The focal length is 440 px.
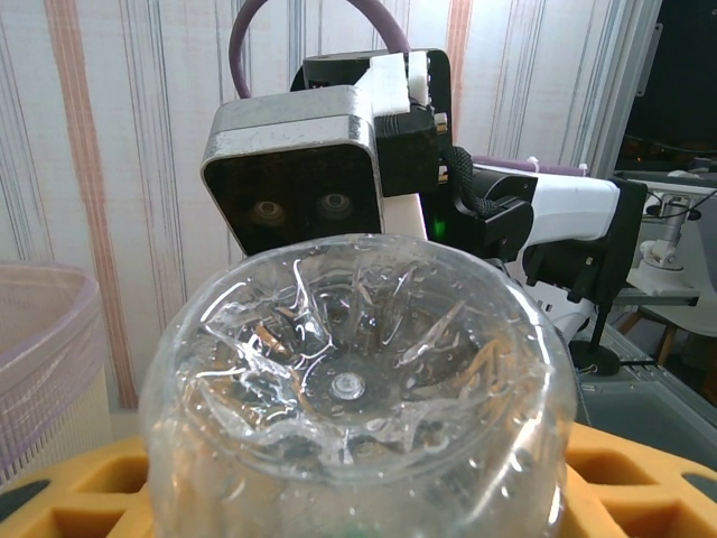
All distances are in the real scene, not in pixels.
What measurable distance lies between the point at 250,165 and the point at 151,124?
59.7 centimetres

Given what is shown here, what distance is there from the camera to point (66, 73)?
1.898ft

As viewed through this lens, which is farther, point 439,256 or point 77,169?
point 77,169

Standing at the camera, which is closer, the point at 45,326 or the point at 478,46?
the point at 45,326

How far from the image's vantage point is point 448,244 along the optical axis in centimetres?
24.5

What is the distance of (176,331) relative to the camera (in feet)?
0.204

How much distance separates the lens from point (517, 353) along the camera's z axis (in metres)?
0.058

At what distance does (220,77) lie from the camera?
0.604 metres

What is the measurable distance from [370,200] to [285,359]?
0.064 m

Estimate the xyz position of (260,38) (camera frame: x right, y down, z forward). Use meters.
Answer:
(-0.128, -0.311, 0.593)

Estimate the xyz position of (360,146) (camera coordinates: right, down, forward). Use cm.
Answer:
(0.1, -2.8, 10.4)

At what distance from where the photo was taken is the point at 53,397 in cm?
38.2

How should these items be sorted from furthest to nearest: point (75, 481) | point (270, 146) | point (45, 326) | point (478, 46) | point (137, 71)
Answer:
point (478, 46)
point (137, 71)
point (45, 326)
point (270, 146)
point (75, 481)

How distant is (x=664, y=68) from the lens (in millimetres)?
696

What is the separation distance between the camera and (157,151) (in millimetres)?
630

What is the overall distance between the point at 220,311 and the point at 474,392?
39 mm

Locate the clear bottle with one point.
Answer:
(353, 392)

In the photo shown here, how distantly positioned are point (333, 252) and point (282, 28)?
2.012 feet
